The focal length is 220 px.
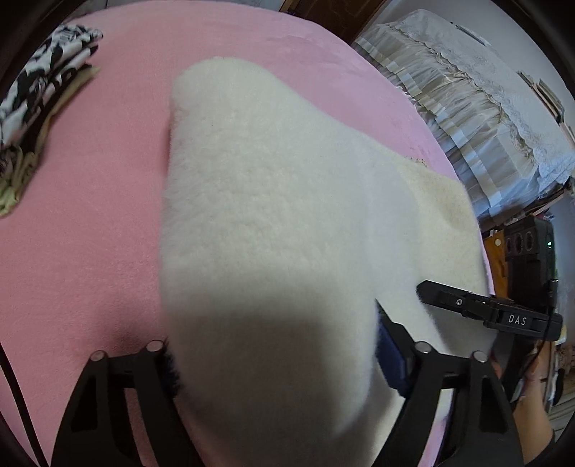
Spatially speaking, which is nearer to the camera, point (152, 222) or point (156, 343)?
point (156, 343)

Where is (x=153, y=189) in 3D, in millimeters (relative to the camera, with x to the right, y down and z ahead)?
(-79, -32, 112)

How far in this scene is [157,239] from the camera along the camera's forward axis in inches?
4.10

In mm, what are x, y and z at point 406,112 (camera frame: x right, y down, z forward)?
(295, -318, 411)

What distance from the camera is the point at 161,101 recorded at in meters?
0.137

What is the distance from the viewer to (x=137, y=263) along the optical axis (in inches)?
3.74

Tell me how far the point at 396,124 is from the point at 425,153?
0.260ft

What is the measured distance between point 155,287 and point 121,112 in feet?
0.484

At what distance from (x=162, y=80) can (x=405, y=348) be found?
28.5cm

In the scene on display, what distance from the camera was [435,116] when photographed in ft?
2.445

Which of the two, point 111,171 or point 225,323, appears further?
point 111,171

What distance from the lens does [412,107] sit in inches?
18.29

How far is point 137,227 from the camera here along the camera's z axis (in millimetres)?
101

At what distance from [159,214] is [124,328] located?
0.211ft

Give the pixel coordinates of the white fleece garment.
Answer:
[273, 201]

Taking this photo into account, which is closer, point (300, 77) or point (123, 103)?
point (123, 103)

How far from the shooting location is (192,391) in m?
0.065

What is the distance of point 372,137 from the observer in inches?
10.26

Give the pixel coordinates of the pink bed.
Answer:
[90, 223]
